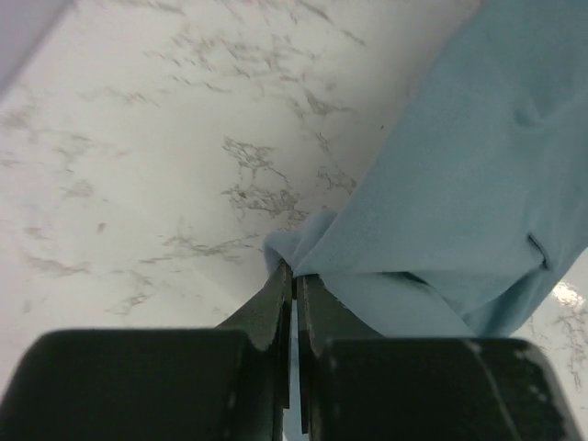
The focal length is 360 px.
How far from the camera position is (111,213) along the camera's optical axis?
1.162ft

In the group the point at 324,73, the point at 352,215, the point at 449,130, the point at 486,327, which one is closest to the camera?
the point at 352,215

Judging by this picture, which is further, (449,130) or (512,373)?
(449,130)

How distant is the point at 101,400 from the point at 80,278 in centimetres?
38.3

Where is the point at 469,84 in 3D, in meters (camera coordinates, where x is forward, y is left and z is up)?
(0.197, -0.094, 0.076)

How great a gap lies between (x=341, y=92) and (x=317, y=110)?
0.093ft

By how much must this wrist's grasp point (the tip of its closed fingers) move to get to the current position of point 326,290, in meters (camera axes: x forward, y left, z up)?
(-0.042, -0.010, -0.002)

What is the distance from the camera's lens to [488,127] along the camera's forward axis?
20.6 centimetres

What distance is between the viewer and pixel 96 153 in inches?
14.10

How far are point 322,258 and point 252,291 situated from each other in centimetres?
21.5

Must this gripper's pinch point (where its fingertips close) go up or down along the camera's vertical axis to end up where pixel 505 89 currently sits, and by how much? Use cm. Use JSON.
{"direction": "up", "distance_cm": 9.8}

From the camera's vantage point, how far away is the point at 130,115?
0.357 meters

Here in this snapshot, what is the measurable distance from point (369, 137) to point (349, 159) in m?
0.028

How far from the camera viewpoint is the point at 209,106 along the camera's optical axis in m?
0.350

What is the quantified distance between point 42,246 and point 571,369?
51.1 centimetres

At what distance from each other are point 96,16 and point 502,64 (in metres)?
0.381

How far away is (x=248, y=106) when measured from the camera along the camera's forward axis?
13.66 inches

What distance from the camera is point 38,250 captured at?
359mm

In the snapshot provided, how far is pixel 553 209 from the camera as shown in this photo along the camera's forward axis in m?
0.270

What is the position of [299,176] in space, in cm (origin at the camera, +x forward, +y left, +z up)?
(34.0, -0.1, 4.2)

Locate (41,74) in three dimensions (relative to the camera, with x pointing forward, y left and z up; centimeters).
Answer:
(36.7, 26.5, 15.2)

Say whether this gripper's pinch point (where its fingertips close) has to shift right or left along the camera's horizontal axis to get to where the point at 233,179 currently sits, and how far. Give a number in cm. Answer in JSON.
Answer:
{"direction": "left", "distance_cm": 6.1}

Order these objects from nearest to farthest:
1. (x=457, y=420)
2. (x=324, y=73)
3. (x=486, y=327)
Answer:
(x=457, y=420), (x=486, y=327), (x=324, y=73)

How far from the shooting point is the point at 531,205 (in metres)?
0.254

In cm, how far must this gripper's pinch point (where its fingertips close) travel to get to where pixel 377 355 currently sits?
11.7

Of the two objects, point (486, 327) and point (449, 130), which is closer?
point (449, 130)
